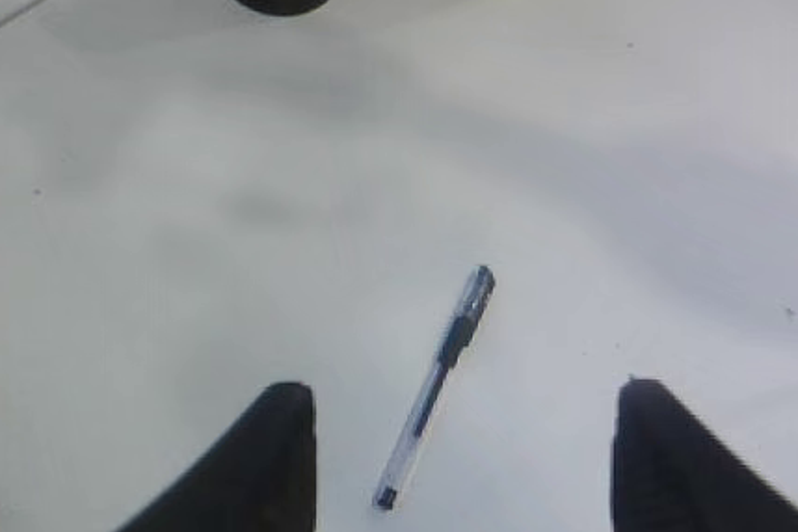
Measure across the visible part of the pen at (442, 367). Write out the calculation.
Physical span ≈ 15.0 cm
Opposite edges: (380, 508), (487, 269)
Span in pixels = √((487 − 380)² + (508 − 269)²) = 262 px
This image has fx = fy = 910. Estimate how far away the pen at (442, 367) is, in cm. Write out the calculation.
Distance = focal length × physical span / span in pixels = 910 × 15.0 / 262 = 52.1 cm
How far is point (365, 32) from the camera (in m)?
0.631
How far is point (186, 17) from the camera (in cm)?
61.3
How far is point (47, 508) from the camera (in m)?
0.431
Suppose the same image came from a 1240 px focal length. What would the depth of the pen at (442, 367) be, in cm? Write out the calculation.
Distance = focal length × physical span / span in pixels = 1240 × 15.0 / 262 = 71.0 cm
